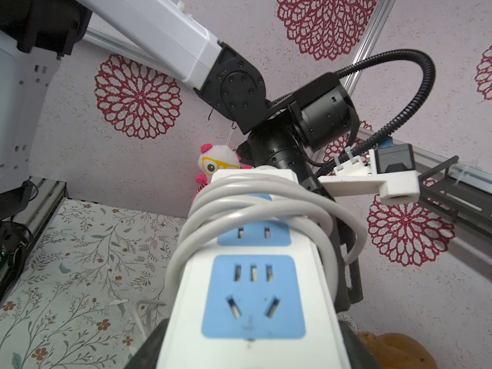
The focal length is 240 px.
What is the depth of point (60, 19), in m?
0.269
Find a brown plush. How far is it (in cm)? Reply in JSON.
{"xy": [400, 354], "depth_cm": 44.2}
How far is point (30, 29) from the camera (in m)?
0.251
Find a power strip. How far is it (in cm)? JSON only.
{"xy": [254, 359], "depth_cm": 6.9}
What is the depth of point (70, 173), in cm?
67.9
